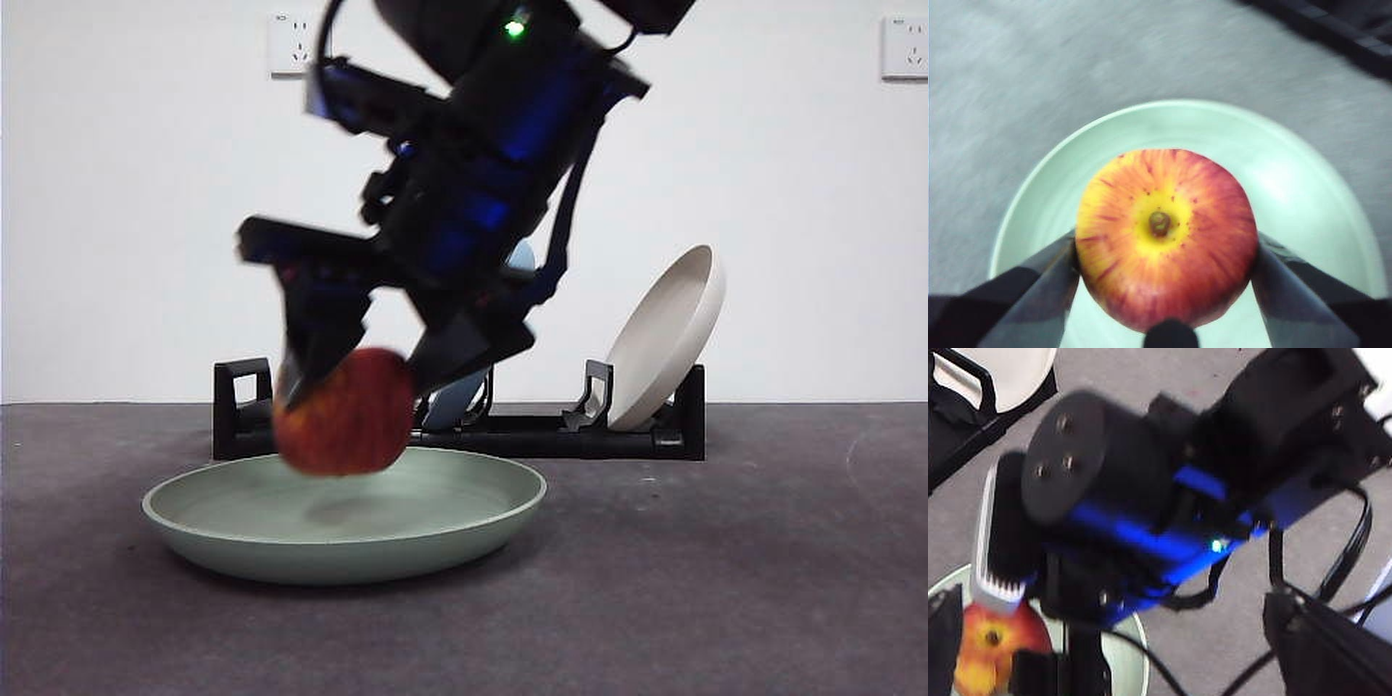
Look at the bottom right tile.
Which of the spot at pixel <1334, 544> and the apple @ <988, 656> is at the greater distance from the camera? That's the spot at pixel <1334, 544>.
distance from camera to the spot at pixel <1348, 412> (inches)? 9.5 in from the camera.
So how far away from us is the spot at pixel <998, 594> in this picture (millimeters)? 271 mm from the camera.
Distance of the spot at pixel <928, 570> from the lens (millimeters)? About 536 mm from the camera.
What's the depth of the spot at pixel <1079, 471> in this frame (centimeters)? Depth: 23.5 cm.
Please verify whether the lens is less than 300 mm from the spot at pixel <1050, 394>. no
